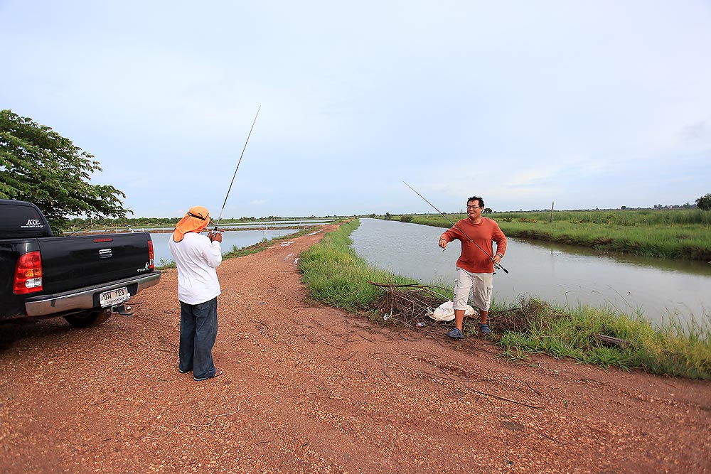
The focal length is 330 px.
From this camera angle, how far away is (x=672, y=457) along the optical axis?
2.17 meters

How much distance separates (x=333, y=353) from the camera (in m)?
3.93

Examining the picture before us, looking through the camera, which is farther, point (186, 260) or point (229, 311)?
point (229, 311)

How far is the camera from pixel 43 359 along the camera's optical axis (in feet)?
11.3

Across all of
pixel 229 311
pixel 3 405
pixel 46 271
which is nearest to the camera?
pixel 3 405

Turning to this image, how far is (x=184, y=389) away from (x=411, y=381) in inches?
84.5

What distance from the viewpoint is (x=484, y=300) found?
14.5ft

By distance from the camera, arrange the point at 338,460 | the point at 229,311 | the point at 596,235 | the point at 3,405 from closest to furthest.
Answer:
the point at 338,460 → the point at 3,405 → the point at 229,311 → the point at 596,235

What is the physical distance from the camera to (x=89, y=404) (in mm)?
2711

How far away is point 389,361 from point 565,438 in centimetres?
177

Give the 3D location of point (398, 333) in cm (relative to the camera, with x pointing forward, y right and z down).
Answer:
(466, 62, 139)

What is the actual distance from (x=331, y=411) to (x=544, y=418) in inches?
68.0

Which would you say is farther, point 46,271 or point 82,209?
point 82,209

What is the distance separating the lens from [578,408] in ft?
9.09

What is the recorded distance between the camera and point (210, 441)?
2.30 metres

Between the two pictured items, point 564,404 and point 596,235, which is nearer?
point 564,404

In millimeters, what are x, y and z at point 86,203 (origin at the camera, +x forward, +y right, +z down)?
(7699, -6373, -791)

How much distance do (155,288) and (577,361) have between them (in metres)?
7.96

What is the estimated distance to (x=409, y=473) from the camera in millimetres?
2041

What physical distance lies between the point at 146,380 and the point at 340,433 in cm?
204

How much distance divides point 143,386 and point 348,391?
1898 mm

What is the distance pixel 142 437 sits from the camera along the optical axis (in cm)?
233

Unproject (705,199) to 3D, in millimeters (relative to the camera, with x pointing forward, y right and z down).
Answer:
(26859, 28930, -3113)
